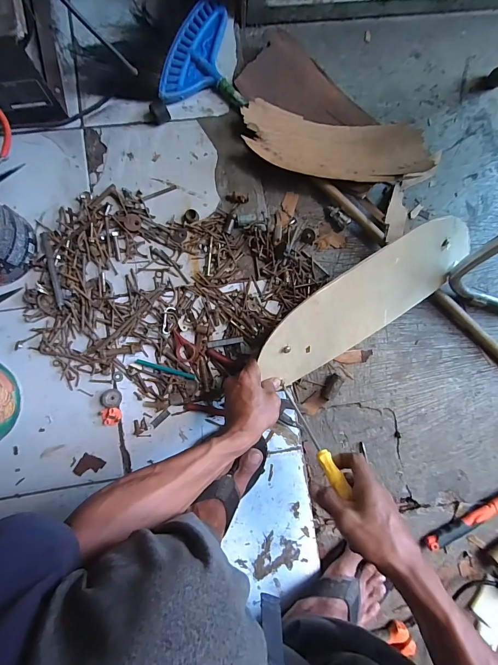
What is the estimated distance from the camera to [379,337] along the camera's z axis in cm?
58.8

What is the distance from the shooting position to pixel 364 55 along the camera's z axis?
0.61m

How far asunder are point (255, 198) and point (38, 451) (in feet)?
1.83

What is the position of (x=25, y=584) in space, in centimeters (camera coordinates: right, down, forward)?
(-13.2, 14.9, 19.3)

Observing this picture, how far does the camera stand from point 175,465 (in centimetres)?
37.6

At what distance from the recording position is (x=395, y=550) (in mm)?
332

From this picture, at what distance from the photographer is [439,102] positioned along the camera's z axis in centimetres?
62.1

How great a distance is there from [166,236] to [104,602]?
19.81 inches

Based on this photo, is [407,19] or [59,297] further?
[407,19]

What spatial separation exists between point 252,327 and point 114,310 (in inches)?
9.02

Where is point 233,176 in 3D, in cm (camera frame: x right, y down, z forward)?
(-2.7, -27.8, 58.0)

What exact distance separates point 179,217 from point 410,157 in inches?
16.22

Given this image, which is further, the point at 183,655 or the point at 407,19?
the point at 407,19

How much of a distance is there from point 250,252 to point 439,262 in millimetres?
309

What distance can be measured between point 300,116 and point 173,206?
0.28 metres

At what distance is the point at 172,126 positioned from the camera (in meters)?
0.57

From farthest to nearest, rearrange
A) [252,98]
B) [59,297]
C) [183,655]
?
[252,98]
[59,297]
[183,655]

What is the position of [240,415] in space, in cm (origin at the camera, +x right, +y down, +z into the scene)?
(-1.1, 11.1, 43.4)

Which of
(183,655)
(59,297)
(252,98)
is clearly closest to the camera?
(183,655)

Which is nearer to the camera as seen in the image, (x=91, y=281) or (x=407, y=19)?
(x=91, y=281)

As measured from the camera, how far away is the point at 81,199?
549 millimetres

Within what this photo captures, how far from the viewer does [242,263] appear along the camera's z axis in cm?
56.4

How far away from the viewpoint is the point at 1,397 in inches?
18.92
